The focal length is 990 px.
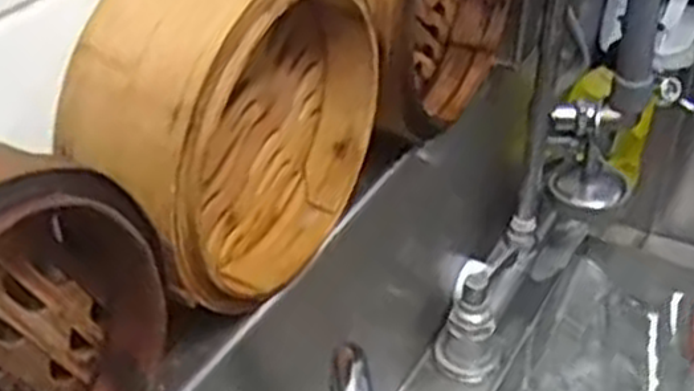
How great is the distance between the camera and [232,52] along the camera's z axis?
39.4 centimetres

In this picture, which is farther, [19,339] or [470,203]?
[470,203]

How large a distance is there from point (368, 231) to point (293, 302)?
3.28 inches

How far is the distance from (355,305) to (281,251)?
244mm

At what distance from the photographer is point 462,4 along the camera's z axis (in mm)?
650

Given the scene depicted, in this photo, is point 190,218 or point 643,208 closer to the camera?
point 190,218

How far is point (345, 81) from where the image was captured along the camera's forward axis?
0.52 metres

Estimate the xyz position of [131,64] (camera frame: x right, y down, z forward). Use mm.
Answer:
(-86, -52, 399)

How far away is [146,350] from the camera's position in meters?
0.41

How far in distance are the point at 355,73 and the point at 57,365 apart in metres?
0.21

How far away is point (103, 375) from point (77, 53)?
0.13m

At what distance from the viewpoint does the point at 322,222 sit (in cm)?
51.6

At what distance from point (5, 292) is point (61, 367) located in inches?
1.95

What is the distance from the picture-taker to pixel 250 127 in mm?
477

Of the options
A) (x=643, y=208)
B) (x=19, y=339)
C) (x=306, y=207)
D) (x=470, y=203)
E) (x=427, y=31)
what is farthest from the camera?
(x=643, y=208)

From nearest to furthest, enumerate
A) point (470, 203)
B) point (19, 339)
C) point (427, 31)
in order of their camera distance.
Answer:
1. point (19, 339)
2. point (427, 31)
3. point (470, 203)

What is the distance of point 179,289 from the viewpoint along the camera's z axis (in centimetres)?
42.4

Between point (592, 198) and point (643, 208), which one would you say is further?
point (643, 208)

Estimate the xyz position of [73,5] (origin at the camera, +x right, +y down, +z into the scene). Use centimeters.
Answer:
(-11.2, -7.8, 41.2)

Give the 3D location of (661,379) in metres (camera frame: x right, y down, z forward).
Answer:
(0.200, 0.117, 0.620)

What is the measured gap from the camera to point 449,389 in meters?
0.76

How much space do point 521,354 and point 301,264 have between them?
0.37 m
